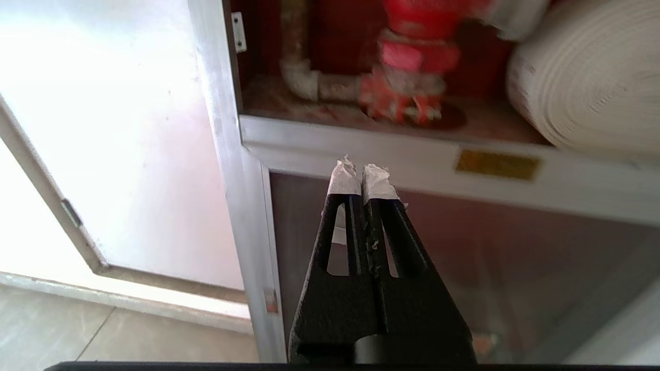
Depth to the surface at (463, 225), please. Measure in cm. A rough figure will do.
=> 45 centimetres
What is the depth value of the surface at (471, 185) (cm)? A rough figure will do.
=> 40 centimetres
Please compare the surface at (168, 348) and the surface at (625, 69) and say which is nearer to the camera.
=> The surface at (625, 69)
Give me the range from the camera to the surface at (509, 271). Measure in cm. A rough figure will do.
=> 49 centimetres
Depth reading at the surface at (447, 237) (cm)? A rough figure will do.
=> 46 centimetres
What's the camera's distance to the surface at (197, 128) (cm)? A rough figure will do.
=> 70 centimetres
